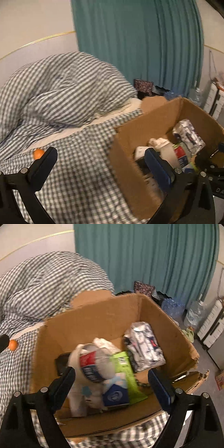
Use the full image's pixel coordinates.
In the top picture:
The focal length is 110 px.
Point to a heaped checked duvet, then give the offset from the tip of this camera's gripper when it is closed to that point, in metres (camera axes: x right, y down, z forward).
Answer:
(56,89), offset (-0.208, -0.135, 0.255)

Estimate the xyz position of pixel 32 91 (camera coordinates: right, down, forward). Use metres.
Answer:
(-0.313, -0.086, 0.334)

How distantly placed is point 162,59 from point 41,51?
6.857ft

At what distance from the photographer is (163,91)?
198.0cm

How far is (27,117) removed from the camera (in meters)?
0.367

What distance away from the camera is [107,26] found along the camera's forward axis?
113.5 cm

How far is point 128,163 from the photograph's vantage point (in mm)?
190

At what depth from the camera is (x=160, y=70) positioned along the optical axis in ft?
6.515

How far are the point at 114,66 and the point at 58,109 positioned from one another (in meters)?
1.393

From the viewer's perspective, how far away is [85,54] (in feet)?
1.686

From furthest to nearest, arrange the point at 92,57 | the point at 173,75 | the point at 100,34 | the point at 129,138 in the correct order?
the point at 173,75 > the point at 100,34 > the point at 92,57 > the point at 129,138

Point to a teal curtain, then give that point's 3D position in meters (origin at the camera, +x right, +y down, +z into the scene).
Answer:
(139,51), at (0.506, -1.056, 1.617)

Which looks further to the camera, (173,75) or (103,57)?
(173,75)

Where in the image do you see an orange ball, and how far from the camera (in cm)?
(38, 153), 32.2 cm

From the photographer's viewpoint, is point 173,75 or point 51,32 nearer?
point 51,32

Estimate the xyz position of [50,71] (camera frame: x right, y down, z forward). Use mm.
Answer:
(-264, -185, 385)

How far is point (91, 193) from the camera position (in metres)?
0.242

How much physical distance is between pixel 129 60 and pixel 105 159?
168.0 cm

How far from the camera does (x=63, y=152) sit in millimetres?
372

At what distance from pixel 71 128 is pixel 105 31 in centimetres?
138.4
